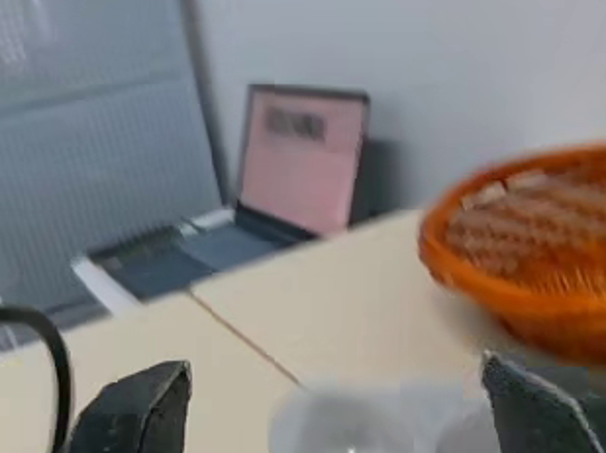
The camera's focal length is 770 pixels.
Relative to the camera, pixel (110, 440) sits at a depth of 7.3 cm.
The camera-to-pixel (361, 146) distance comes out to 100.3 cm.
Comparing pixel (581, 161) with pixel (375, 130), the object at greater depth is pixel (375, 130).
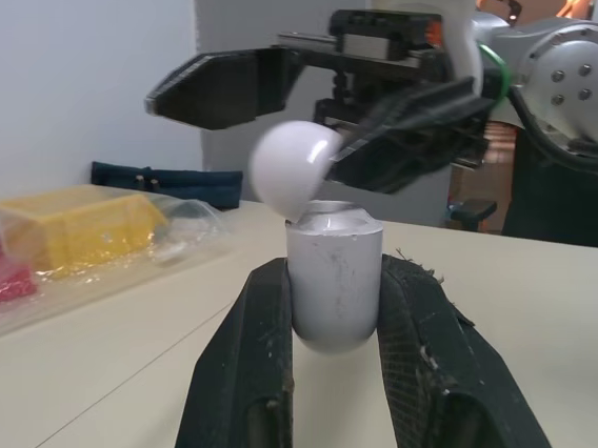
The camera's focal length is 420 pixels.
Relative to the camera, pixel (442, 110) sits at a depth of 13.0 cm.
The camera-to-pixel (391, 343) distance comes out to 7.7 cm.
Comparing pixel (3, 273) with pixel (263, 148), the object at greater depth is pixel (3, 273).
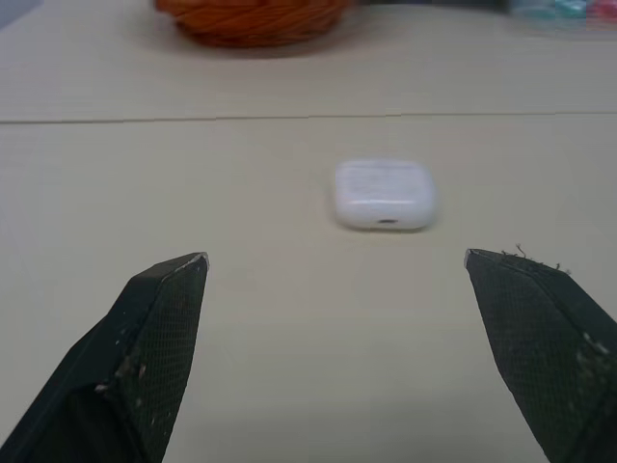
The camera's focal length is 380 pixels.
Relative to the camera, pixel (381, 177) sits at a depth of 20.7 cm.
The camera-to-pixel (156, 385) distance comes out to 6.7 cm.
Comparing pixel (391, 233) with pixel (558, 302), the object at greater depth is pixel (391, 233).
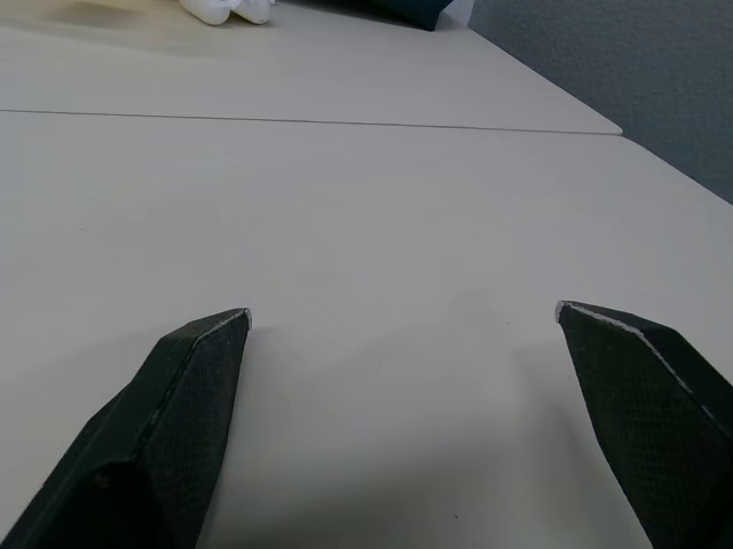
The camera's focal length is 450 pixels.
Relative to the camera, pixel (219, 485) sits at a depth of 8.0 cm.
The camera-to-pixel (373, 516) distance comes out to 8.4 cm.
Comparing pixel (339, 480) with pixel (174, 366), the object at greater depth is pixel (339, 480).
